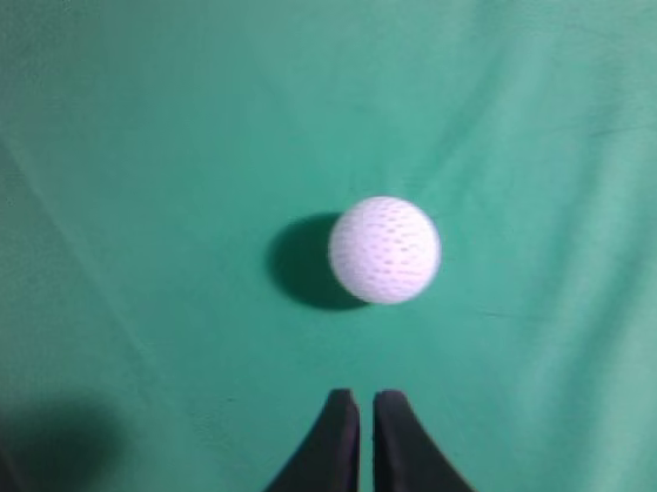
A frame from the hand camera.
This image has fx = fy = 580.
**Question:** Suppose the fingers open to 2 cm. Is the white dimpled ball too wide to slip between them? Write 1 for yes and 0 for no.
**Answer:** 1

**Question:** Is the green cloth at (x=163, y=134) sitting left or right of the white dimpled ball in the photo?
**Answer:** left

**Question:** To bring the green cloth at (x=163, y=134) over to the white dimpled ball, does the robot need to move it down or up in the image?
**Answer:** down

